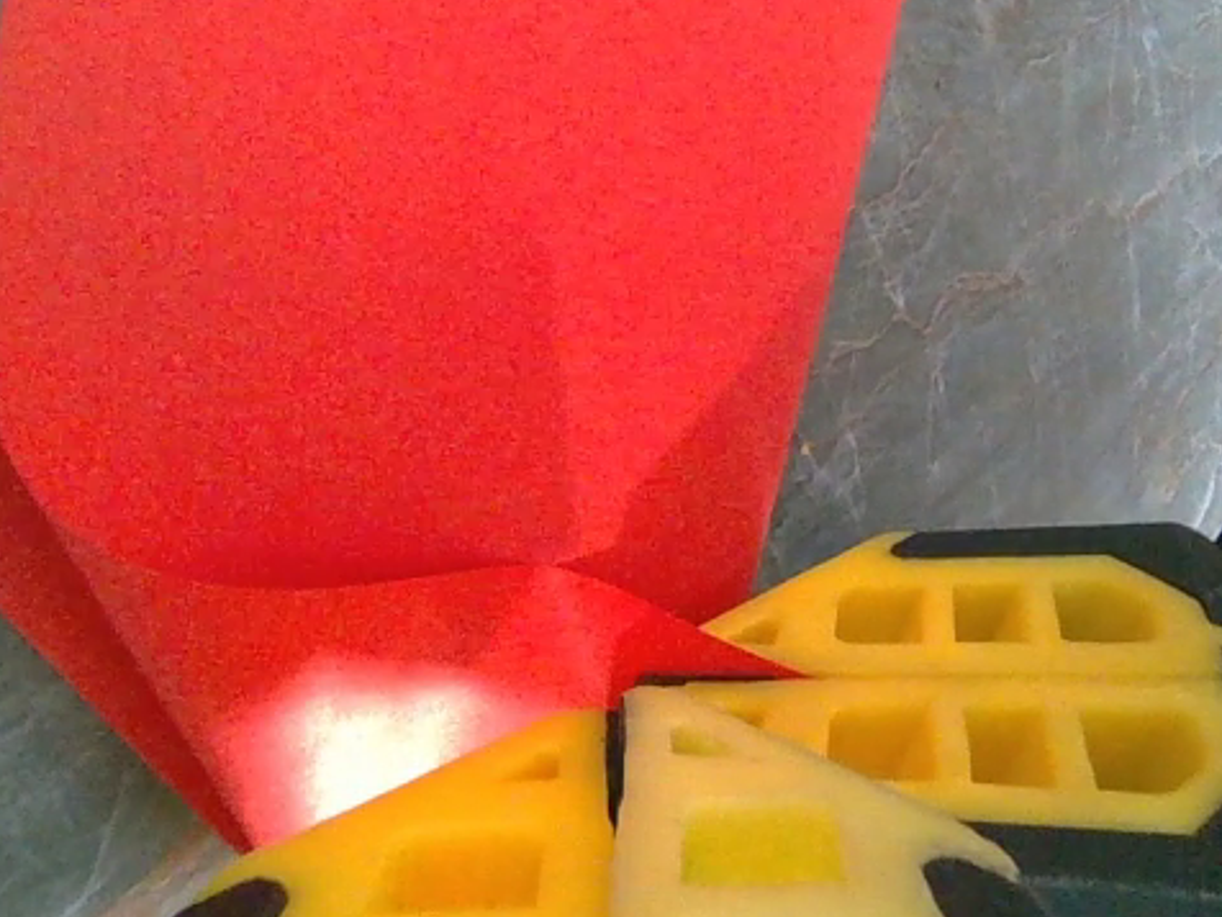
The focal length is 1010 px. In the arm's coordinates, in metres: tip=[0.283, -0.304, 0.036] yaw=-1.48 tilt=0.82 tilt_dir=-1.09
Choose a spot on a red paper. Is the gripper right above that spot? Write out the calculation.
Red paper: pixel (432, 109)
Going straight down, the gripper lands at: (510, 681)
Offset right in the picture: about -0.005 m
Offset up in the picture: about 0.059 m
Picture right, in the arm's axes = (cos(yaw), sin(yaw)) = (cos(-1.48), sin(-1.48)) = (0.091, -0.996)
Picture up, in the arm's axes = (-sin(yaw), cos(yaw)) = (0.996, 0.091)
Move = offset right * picture right + offset up * picture up = -0.005 * (0.091, -0.996) + 0.059 * (0.996, 0.091) = (0.058, 0.010) m
Target = tip + move = (0.283, -0.304) + (0.058, 0.010) = (0.341, -0.294) m
Length of the move = sqrt(0.058^2 + 0.010^2) = 0.059 m
Lined up (within 0.02 m)? 0.059 >= 0.02, so no
